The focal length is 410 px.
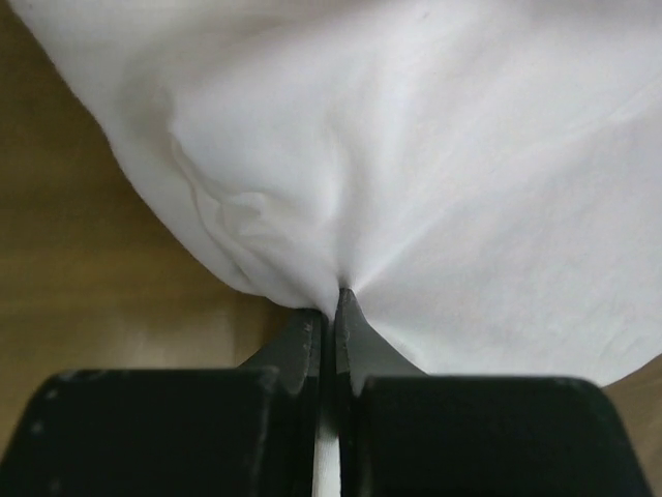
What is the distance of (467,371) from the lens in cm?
18.6

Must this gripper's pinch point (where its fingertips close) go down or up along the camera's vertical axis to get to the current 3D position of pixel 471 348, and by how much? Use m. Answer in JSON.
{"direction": "down", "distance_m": 0.026}

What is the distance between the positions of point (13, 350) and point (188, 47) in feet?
0.336

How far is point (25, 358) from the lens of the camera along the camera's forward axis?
121 mm

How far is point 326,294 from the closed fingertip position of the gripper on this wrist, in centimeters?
1.7

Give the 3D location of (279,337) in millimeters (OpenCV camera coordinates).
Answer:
(-13, 21, 98)

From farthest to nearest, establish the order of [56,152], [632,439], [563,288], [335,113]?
[632,439]
[563,288]
[335,113]
[56,152]

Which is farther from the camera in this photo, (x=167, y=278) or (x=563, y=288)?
(x=563, y=288)

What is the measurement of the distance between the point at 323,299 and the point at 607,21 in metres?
0.158

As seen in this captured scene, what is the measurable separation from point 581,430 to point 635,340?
0.748 ft

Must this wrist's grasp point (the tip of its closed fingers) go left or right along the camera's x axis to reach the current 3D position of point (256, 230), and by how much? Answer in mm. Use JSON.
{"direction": "left", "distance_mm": 23}

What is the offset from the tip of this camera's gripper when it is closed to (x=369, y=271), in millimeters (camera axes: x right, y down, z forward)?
(15, -10, 1)

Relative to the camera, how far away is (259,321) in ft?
0.507

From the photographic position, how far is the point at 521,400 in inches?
1.30

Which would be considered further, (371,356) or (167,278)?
(167,278)

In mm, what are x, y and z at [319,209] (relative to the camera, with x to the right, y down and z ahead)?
(-5, -14, 133)

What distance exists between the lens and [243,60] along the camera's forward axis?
11.4 cm

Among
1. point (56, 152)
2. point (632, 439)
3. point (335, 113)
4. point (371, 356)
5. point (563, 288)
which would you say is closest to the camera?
point (371, 356)

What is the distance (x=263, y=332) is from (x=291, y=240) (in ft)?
0.151

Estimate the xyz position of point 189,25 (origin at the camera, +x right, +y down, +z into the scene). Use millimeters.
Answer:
(-40, -62, 110)

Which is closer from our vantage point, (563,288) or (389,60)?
(389,60)

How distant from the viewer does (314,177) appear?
0.131m

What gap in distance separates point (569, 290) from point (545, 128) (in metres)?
0.078

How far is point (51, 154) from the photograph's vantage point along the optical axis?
10.8cm

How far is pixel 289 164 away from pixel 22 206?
0.074m

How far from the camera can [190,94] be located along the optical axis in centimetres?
11.0

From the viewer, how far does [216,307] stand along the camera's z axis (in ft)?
0.474
